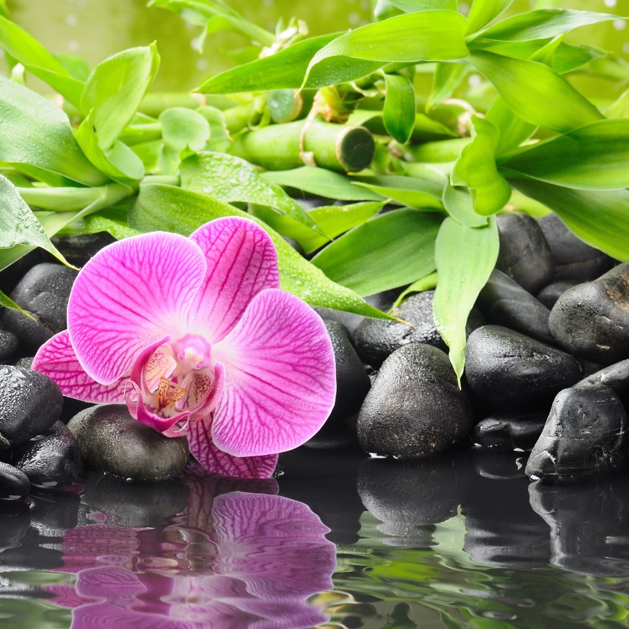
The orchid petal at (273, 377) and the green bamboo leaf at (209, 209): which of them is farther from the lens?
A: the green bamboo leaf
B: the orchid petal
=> A
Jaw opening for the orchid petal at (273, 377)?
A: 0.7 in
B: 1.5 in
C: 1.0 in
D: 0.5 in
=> B
